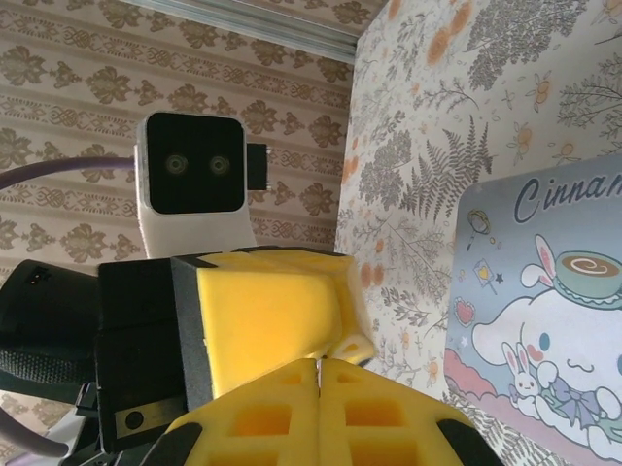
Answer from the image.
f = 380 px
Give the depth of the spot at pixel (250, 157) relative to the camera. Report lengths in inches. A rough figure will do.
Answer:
7 in
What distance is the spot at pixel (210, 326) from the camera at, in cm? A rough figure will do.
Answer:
10 cm
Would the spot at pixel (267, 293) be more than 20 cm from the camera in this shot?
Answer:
no
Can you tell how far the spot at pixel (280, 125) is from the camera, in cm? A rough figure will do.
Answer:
76 cm
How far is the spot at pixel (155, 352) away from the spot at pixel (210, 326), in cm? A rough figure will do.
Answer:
6 cm
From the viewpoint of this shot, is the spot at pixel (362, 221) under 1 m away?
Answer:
yes
